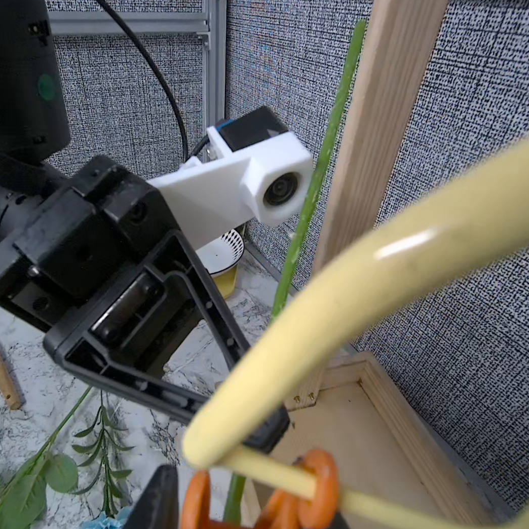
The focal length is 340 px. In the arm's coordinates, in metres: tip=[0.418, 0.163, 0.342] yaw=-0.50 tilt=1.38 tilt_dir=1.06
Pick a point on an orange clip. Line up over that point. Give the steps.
Orange clip: pixel (288, 513)
Going straight down, the gripper lands at: (233, 485)
Error right in the picture ≈ 0.012 m
Error up in the picture ≈ -0.013 m
Picture right, in the arm's axes = (cos(yaw), sin(yaw)) = (cos(-0.50), sin(-0.50)) = (0.878, -0.479)
Picture up, in the arm's axes = (-sin(yaw), cos(yaw)) = (0.479, 0.878)
Move = error right × picture right + error up × picture up = 0.012 × (0.878, -0.479) + (-0.013) × (0.479, 0.878) = (0.004, -0.017) m
Goal = tip + move = (0.418, 0.163) + (0.004, -0.017) = (0.422, 0.146) m
Length of the move = √(0.004² + (-0.017)²) = 0.017 m
Already lined up (within 0.02 m)? 0.017 < 0.02, so yes
